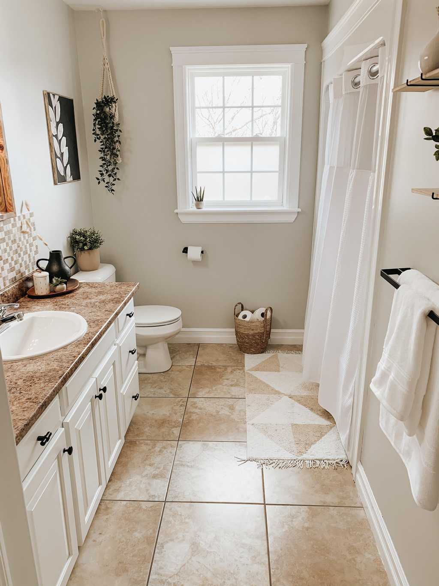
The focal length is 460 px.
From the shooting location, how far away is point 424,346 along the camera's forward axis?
1.31 meters

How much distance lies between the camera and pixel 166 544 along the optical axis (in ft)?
6.41

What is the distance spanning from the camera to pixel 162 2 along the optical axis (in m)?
3.09

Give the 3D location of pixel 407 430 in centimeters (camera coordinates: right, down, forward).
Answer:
(56, 41, 138)

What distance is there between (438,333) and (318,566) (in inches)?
45.3

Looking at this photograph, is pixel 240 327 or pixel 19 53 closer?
pixel 19 53

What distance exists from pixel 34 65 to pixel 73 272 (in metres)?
1.34

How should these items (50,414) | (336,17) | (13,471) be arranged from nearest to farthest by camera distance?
(13,471)
(50,414)
(336,17)

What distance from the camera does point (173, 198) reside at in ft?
11.8

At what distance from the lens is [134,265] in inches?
149

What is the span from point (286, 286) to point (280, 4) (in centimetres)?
203

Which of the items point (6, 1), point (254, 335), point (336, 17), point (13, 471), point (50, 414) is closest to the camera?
point (13, 471)

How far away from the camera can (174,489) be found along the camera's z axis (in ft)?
7.45

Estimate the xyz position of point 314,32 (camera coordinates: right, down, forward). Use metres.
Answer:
(0.67, -1.83, 3.24)

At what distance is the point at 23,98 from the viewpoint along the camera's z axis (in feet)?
8.24

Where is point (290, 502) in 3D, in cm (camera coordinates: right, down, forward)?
(34, 100, 219)

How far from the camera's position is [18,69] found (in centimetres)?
245

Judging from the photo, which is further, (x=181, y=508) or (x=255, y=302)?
(x=255, y=302)

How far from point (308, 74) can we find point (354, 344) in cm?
207

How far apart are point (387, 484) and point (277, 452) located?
768 mm

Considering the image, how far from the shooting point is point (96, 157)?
11.5ft

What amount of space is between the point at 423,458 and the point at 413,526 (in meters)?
0.47

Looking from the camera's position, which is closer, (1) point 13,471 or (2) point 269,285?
(1) point 13,471
